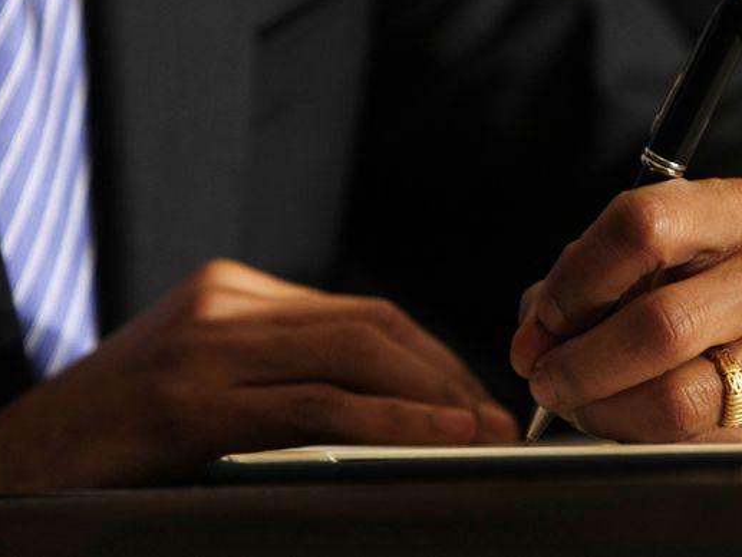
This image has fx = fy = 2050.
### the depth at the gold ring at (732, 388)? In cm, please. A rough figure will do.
50 centimetres

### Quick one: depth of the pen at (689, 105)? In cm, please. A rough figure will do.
51 centimetres

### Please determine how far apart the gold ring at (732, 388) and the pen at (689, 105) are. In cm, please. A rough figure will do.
7 centimetres

